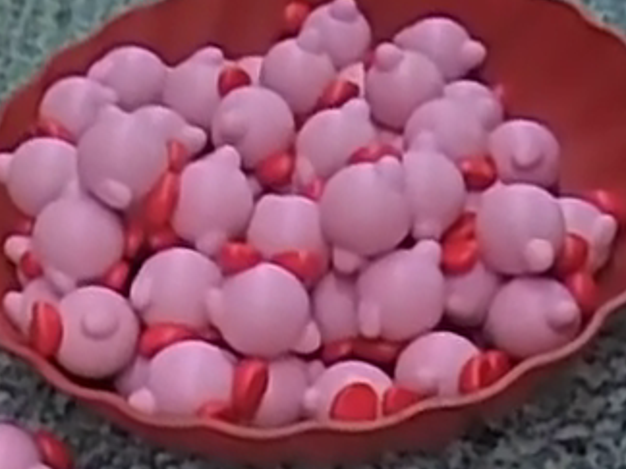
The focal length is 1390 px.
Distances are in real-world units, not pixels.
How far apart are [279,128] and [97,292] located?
0.335 ft

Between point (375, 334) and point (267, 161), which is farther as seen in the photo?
point (267, 161)

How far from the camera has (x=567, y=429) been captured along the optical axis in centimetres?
45.1

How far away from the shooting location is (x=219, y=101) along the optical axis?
525 mm

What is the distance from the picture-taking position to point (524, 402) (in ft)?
1.50

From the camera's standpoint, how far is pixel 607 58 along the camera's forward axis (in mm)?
531

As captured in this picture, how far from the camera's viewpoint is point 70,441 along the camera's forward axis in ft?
1.54

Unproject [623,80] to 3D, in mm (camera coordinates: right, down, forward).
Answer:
(114, -57, 519)

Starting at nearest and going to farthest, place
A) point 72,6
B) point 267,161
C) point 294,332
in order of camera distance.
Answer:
point 294,332 → point 267,161 → point 72,6

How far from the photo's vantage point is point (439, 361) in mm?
434

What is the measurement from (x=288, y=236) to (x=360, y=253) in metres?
0.03

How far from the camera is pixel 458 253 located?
0.46 meters

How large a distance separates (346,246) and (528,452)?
0.09 m

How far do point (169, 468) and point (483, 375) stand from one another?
108 mm

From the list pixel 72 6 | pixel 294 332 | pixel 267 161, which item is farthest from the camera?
pixel 72 6

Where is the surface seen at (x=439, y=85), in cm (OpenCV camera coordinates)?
(4.8, -5.6, 53.4)

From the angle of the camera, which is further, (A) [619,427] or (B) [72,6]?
(B) [72,6]

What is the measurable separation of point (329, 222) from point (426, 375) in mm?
61

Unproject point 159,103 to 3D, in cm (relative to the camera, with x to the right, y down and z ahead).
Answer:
(-5.9, -5.0, 53.7)

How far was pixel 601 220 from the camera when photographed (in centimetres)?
47.8

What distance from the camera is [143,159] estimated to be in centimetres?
45.6

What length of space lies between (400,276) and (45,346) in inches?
4.53
